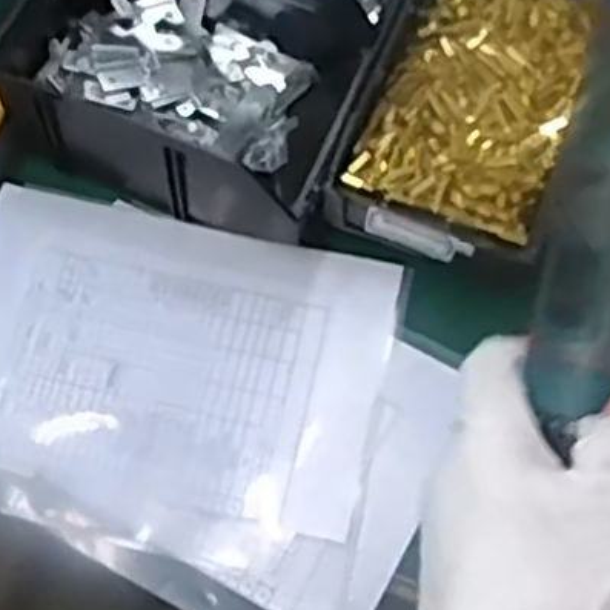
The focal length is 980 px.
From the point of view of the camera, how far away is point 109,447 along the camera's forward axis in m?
0.451

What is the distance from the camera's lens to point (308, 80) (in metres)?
0.506

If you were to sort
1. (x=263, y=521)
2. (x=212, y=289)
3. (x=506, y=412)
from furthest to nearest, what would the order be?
(x=212, y=289)
(x=263, y=521)
(x=506, y=412)

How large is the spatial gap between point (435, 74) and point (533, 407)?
22.8cm

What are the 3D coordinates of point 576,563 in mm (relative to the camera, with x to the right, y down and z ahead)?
(80, 76, 290)

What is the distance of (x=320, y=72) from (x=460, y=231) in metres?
0.113

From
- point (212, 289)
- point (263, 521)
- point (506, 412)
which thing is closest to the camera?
point (506, 412)

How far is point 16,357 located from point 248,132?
0.539 ft

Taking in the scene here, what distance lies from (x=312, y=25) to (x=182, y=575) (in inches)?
10.59

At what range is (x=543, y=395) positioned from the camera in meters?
0.320

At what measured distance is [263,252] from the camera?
0.499m

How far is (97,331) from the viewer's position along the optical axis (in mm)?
476

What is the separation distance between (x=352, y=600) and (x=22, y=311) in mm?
209

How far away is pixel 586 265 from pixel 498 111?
0.199 metres

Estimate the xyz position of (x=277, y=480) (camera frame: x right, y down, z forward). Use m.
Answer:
(-0.013, 0.081, 0.448)

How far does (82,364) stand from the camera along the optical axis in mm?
468

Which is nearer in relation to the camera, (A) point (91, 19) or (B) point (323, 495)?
(B) point (323, 495)

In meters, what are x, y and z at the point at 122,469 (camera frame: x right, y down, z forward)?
(-0.085, 0.076, 0.448)

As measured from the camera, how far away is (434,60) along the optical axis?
496mm

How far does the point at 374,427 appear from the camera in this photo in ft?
1.514

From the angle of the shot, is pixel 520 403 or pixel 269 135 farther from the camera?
pixel 269 135

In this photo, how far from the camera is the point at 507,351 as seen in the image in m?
0.338
